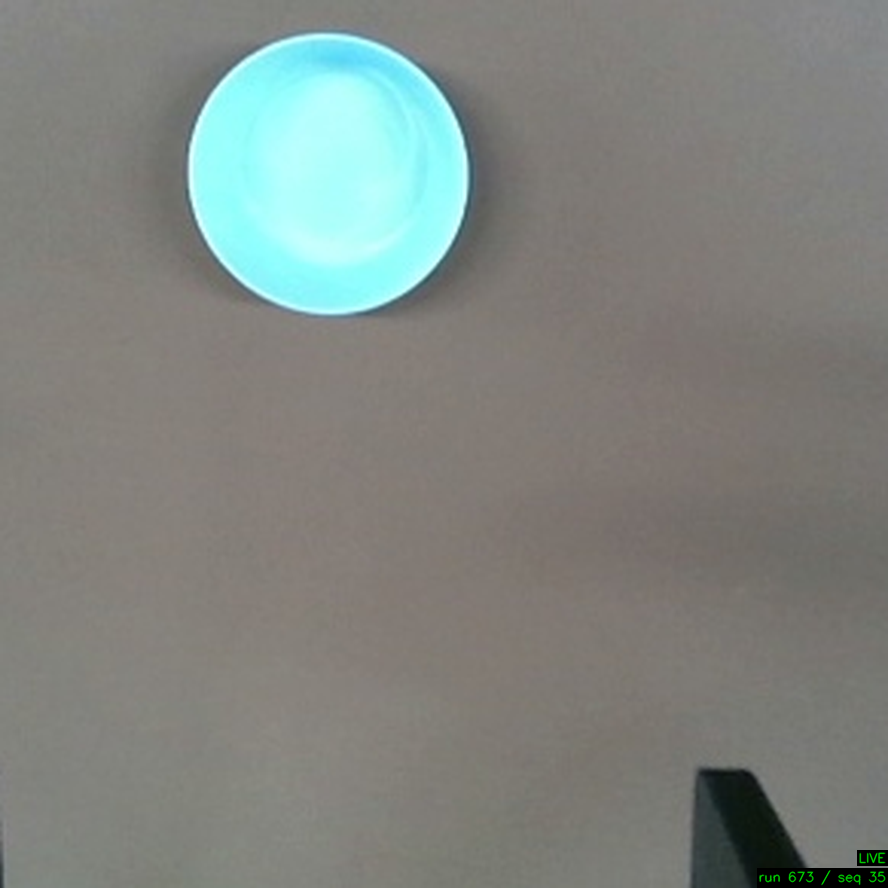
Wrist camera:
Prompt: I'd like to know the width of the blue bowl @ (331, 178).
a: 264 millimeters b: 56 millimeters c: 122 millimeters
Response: c

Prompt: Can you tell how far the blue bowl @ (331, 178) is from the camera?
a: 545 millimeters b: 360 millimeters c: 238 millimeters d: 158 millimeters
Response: a

